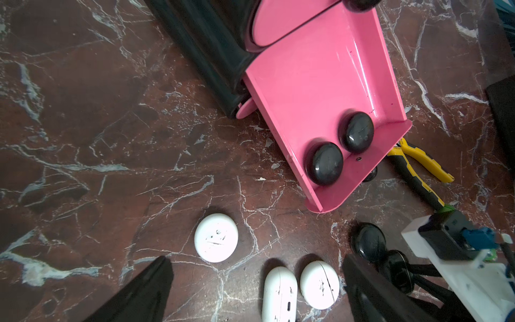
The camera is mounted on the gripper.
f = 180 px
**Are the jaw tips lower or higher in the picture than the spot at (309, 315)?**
Higher

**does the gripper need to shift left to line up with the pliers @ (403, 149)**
Nope

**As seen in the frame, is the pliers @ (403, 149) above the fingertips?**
Yep

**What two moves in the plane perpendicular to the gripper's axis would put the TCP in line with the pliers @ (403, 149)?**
Right 23.3 cm, down 2.7 cm

